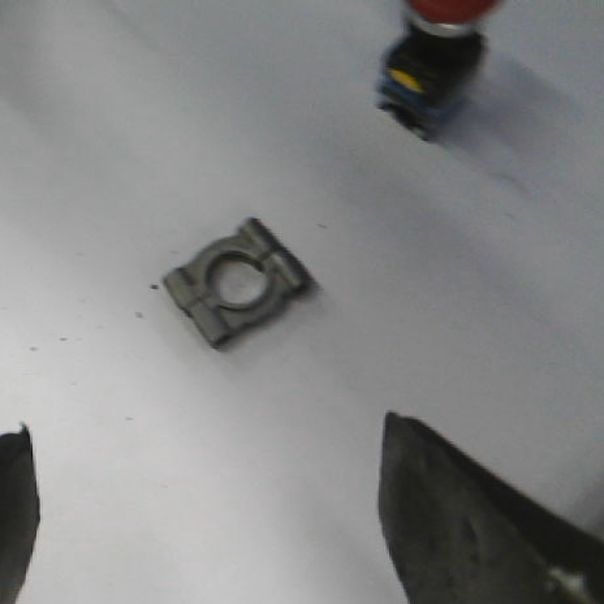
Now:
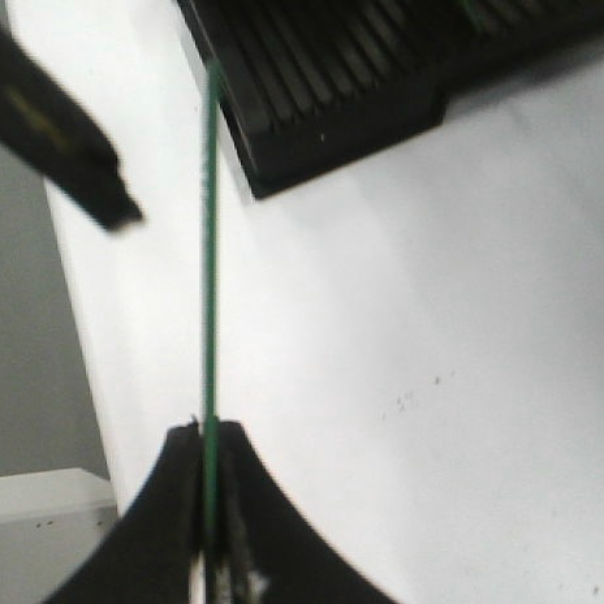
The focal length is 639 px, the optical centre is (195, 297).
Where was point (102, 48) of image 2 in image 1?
out of view
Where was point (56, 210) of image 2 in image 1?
out of view
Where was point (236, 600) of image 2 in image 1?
on the gripper
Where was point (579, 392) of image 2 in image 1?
[7, 214]
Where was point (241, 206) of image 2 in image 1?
out of view
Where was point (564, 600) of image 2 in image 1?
[11, 353]
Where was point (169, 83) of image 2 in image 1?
out of view
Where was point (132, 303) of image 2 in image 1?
out of view
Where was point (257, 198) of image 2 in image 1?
out of view
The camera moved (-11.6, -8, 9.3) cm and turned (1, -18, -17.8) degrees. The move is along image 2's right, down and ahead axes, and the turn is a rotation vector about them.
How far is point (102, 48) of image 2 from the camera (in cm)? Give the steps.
Same point in image 1: out of view, so can't triangulate
Depth by eye ≈ 39.5 cm
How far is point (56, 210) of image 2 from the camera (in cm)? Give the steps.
Same point in image 1: out of view, so can't triangulate
Depth by eye ≈ 35.0 cm
